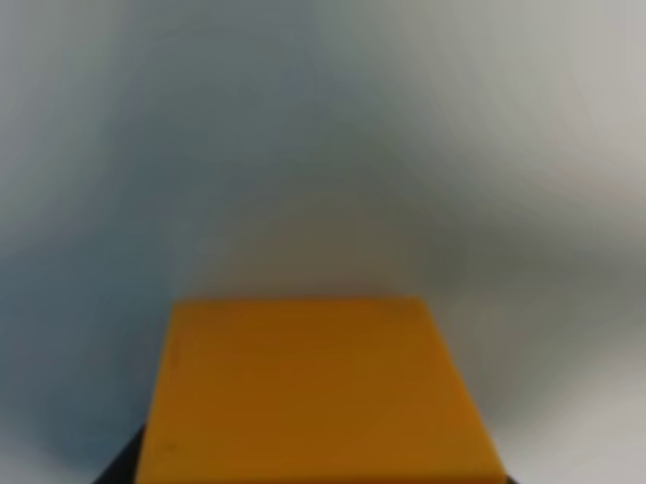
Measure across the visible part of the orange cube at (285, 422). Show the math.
Physical size ≈ 4.0 cm
Opposite edges: (148, 422), (482, 422)
Size in pixels = 482 − 148 = 334 px
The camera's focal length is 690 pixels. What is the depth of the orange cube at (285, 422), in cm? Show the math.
Distance = focal length × physical size / size in pixels = 690 × 4.0 / 334 = 8.3 cm
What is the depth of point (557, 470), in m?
0.135
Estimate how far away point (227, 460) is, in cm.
7.7
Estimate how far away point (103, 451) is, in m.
0.124
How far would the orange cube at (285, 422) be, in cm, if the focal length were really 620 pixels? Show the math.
Distance = focal length × physical size / size in pixels = 620 × 4.0 / 334 = 7.4 cm
